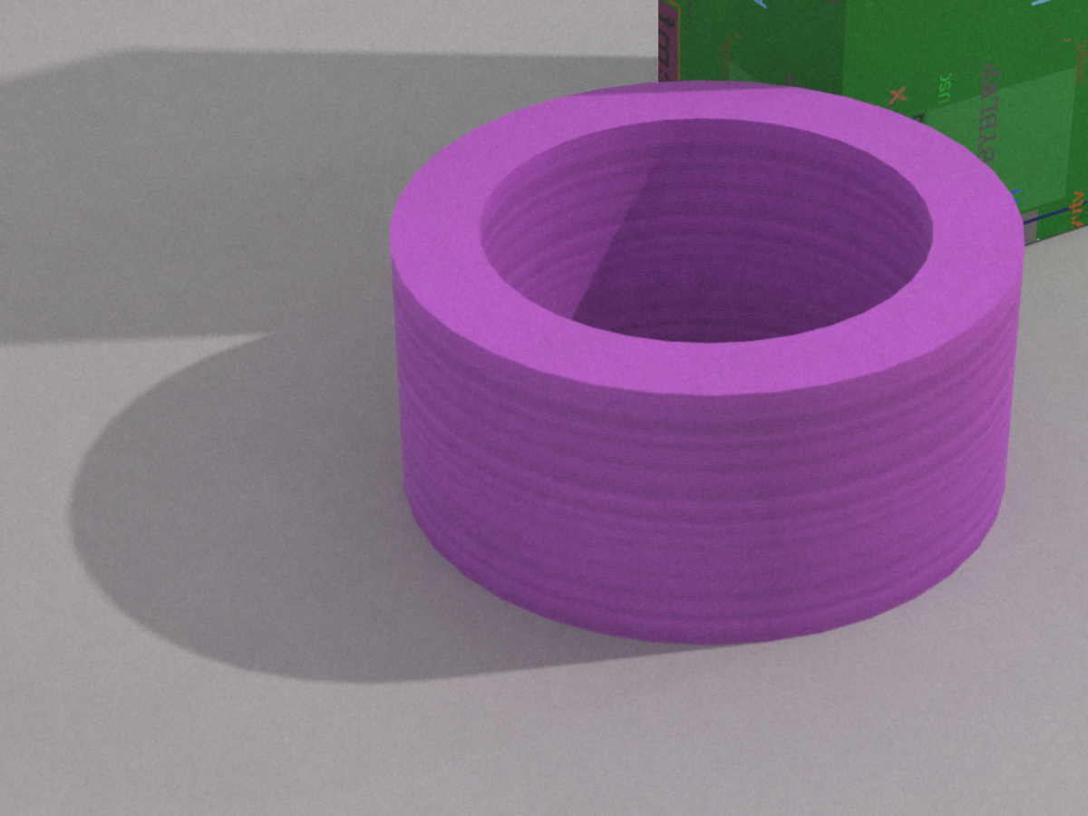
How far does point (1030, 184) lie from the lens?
55.8cm

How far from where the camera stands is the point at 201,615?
0.471 metres

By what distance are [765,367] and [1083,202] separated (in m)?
0.150

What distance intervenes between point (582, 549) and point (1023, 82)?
0.485 ft

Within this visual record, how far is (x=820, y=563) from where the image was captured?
456mm

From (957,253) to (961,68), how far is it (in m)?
0.075

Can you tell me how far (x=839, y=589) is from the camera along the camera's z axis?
0.460 m

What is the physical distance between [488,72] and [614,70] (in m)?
0.028

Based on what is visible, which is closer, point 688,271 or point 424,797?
point 424,797

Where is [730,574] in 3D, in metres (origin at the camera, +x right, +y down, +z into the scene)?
(0.030, 0.026, 0.454)

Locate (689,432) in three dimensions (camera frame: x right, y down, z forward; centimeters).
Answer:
(2.2, 0.4, 43.9)

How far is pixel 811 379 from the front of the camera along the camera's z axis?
0.438m

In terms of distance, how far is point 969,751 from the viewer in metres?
0.438

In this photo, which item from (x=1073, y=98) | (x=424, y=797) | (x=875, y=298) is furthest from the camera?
(x=1073, y=98)

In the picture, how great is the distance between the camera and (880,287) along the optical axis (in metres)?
0.509

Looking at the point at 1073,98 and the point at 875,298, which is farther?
the point at 1073,98

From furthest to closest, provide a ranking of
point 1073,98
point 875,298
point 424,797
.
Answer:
point 1073,98, point 875,298, point 424,797

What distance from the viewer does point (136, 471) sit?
0.506 m

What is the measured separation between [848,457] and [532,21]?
9.31 inches

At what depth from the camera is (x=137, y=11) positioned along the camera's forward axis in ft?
2.182

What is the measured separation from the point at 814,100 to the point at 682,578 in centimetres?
10.6

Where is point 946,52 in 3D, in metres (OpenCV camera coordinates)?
(0.074, -0.066, 0.530)

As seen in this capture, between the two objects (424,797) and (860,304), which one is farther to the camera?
(860,304)
